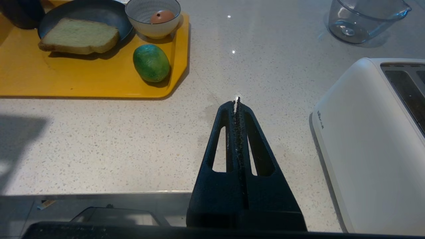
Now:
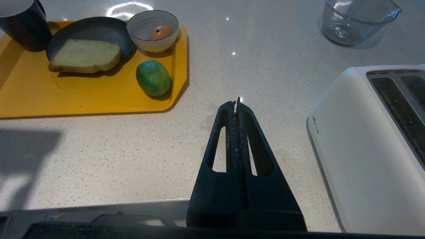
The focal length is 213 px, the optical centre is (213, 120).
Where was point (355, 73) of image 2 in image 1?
[369, 64]
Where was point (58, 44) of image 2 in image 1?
[51, 22]
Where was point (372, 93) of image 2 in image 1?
[386, 85]
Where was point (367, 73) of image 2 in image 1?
[381, 64]
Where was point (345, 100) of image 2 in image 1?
[355, 93]
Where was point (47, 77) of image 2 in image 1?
[38, 57]
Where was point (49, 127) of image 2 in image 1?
[37, 109]
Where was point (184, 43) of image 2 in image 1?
[186, 30]
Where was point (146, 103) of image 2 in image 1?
[142, 89]
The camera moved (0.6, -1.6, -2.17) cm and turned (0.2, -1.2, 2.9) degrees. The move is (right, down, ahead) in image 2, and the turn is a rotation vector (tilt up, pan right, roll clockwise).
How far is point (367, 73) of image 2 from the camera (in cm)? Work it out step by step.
Same point in image 1: (381, 64)
Lens distortion: small
With the camera's turn undone = (381, 64) rotated by (-0.2, 1.2, -2.9) degrees = (385, 55)
Disparity in x = 385 - 367 = 18 px
Pixels from centre = 385 - 213 = 172 px
Depth = (focal length * move right - pixels from centre * move ahead) / disparity = (213 * 0.6 - 172 * (-2.17)) / 18 = (127.8 - (-373.24)) / 18 = 501.04 / 18 = 27.8 cm
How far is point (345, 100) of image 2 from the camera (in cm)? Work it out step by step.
Same point in image 1: (355, 93)
Lens distortion: small
With the camera's turn undone = (355, 93) rotated by (-0.2, 1.2, -2.9) degrees = (360, 86)
Disparity in x = 360 - 345 = 15 px
Pixels from centre = 360 - 213 = 147 px
Depth = (focal length * move right - pixels from centre * move ahead) / disparity = (213 * 0.6 - 147 * (-2.17)) / 15 = (127.8 - (-318.99)) / 15 = 446.79 / 15 = 29.8 cm
